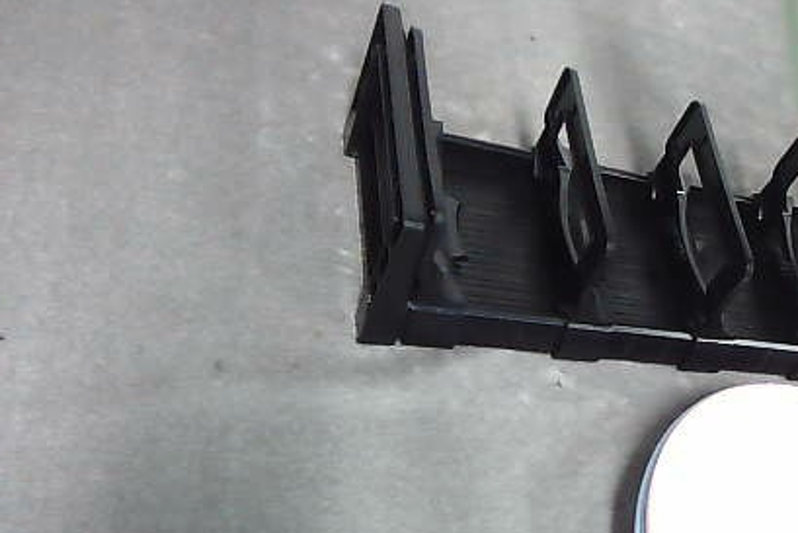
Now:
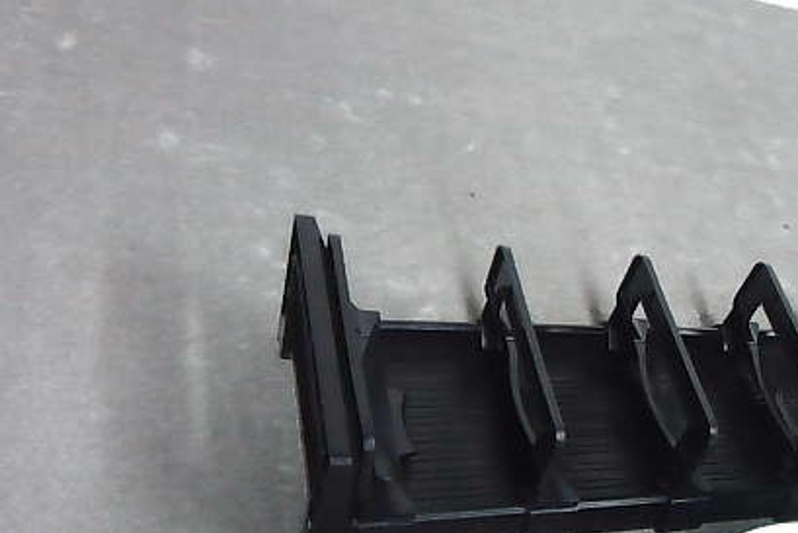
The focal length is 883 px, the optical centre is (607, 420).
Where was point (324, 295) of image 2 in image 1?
[406, 79]
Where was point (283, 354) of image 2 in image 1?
[348, 151]
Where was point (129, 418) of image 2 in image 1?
[204, 183]
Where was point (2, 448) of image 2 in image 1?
[87, 188]
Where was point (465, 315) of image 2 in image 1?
[519, 145]
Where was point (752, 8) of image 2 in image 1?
out of view
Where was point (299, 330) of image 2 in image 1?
[374, 117]
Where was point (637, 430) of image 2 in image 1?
[670, 276]
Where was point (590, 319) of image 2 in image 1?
[634, 168]
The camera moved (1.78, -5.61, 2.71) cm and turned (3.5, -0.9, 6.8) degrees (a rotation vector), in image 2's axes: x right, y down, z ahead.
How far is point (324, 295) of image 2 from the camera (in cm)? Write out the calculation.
Same point in image 1: (406, 79)
Lens distortion: small
Without the rotation = (406, 79) rotated by (-3.5, 0.9, -6.8) degrees = (390, 165)
Parallax in y = 165 - 295 = -130 px
Pixels from centre = 165 - 420 = -255 px
Depth = (focal length * move down - pixels from centre * move ahead) / parallax = (883 * (-5.61) - (-255) * 2.71) / (-130) = (-4953.63 - (-691.05)) / (-130) = -4262.58 / (-130) = 32.8 cm
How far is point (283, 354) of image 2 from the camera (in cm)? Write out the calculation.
Same point in image 1: (348, 151)
Lens distortion: small
Without the rotation = (348, 151) rotated by (-3.5, 0.9, -6.8) degrees = (341, 241)
Parallax in y = 241 - 354 = -113 px
Pixels from centre = 241 - 420 = -179 px
Depth = (focal length * move down - pixels from centre * move ahead) / parallax = (883 * (-5.61) - (-179) * 2.71) / (-113) = (-4953.63 - (-485.09)) / (-113) = -4468.54 / (-113) = 39.5 cm
